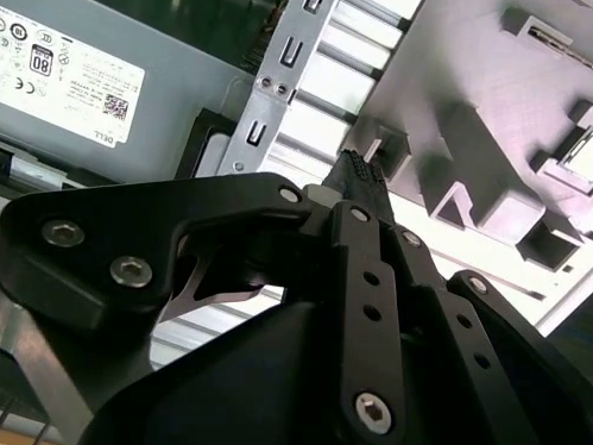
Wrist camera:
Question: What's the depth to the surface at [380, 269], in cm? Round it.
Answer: roughly 10 centimeters

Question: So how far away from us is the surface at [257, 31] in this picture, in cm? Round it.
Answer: roughly 26 centimeters

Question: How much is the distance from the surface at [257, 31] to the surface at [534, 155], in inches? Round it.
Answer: roughly 10 inches

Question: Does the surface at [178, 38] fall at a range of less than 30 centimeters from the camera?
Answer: yes

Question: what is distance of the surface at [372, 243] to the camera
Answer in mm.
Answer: roughly 110 millimeters

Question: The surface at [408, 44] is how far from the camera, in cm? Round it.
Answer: roughly 33 centimeters

